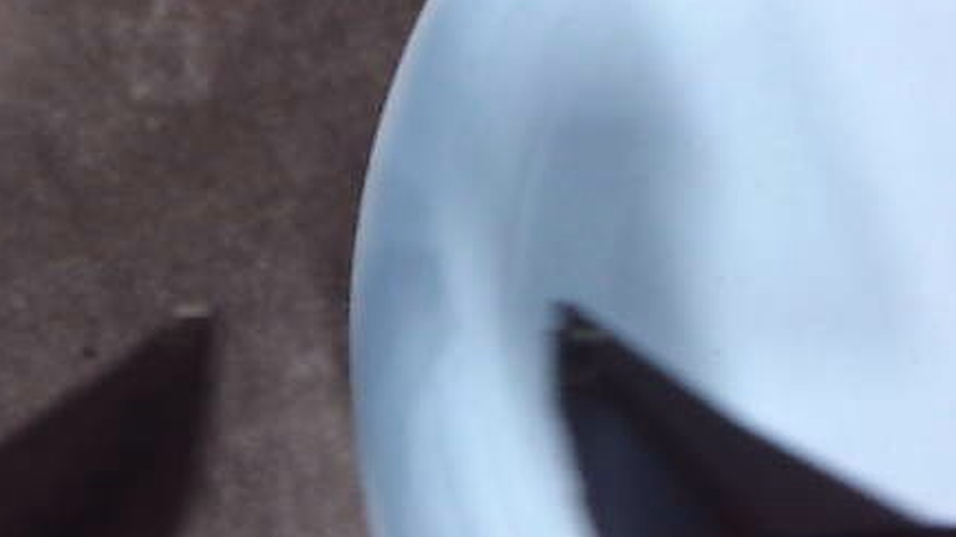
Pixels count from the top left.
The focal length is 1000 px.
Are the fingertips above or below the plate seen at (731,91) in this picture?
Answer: below
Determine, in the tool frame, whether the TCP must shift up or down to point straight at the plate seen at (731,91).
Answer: up
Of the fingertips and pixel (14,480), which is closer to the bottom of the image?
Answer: pixel (14,480)
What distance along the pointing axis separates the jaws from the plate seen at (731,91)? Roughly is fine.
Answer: about 0.04 m
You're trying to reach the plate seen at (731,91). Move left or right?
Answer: right
